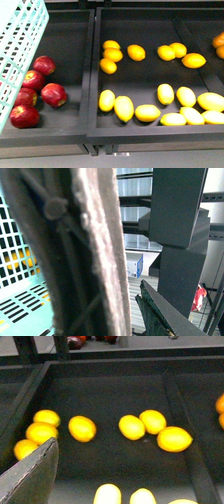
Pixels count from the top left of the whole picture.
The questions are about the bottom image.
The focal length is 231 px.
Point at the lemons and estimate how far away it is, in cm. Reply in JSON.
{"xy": [174, 439], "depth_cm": 60.8}
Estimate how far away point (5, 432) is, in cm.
62.0
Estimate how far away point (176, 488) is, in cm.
54.9
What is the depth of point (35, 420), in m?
0.704
